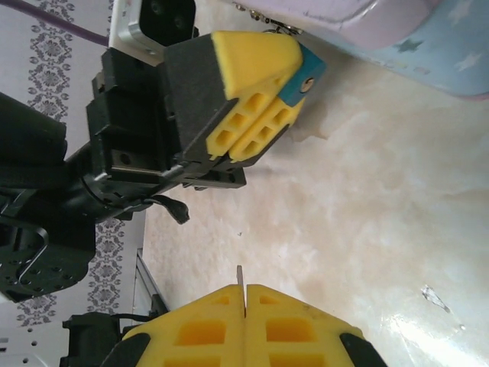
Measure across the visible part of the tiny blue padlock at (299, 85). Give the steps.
Real span ≈ 2.7 cm
Edges: (291, 106), (313, 53)
Apparent span = √((313 − 291)² + (106 − 53)²) = 57 px
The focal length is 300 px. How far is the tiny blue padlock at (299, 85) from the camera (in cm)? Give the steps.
Depth = focal length × real span / apparent span = 300 × 2.7 / 57 = 14.2 cm
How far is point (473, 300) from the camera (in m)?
0.12
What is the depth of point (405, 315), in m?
0.14
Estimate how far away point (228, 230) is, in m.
0.31
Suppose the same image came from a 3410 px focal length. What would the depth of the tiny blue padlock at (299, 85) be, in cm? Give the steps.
Depth = focal length × real span / apparent span = 3410 × 2.7 / 57 = 161.5 cm
